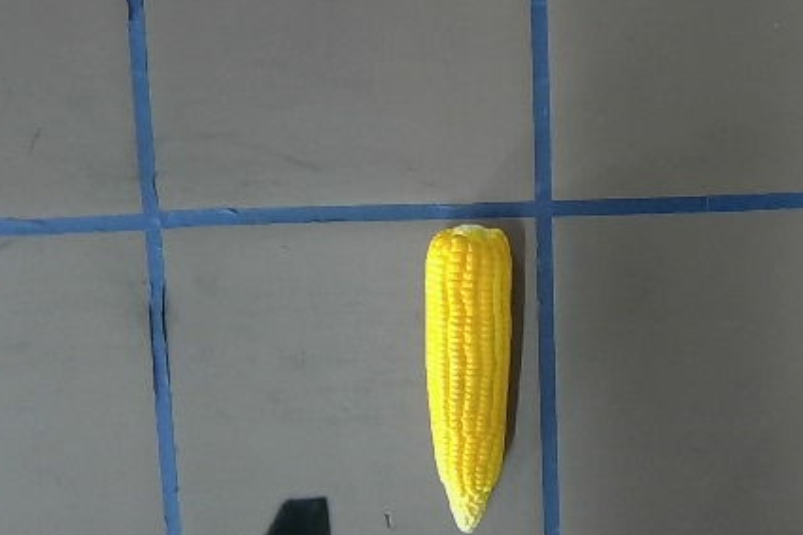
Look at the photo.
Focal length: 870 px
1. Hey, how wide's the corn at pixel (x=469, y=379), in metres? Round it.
Approximately 0.05 m
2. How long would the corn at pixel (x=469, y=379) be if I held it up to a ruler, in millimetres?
Approximately 182 mm
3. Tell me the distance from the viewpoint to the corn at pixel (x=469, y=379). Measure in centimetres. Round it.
Approximately 49 cm
